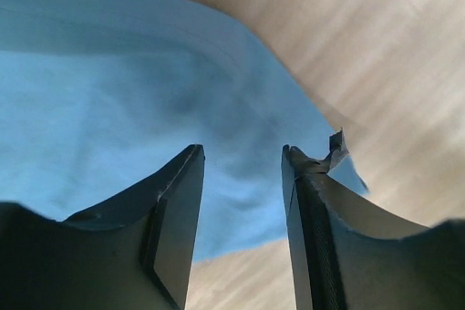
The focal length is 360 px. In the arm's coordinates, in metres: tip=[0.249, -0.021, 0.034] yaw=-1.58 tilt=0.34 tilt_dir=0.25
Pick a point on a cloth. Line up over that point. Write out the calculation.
Cloth: pixel (64, 94)
Going straight down, the gripper lands at: (246, 125)
Offset right in the picture ~ -0.082 m
Offset up in the picture ~ 0.015 m
Picture right, in the arm's axes = (cos(yaw), sin(yaw)) = (cos(-1.58), sin(-1.58)) = (-0.009, -1.000)
Picture up, in the arm's axes = (-sin(yaw), cos(yaw)) = (1.000, -0.009)
Move = offset right * picture right + offset up * picture up = -0.082 * (-0.009, -1.000) + 0.015 * (1.000, -0.009) = (0.016, 0.082) m
Goal = tip + move = (0.249, -0.021) + (0.016, 0.082) = (0.265, 0.061) m
Length of the move = sqrt(0.016**2 + 0.082**2) = 0.084 m
Lined up to begin with (within 0.02 m)? 0.084 >= 0.02, so no
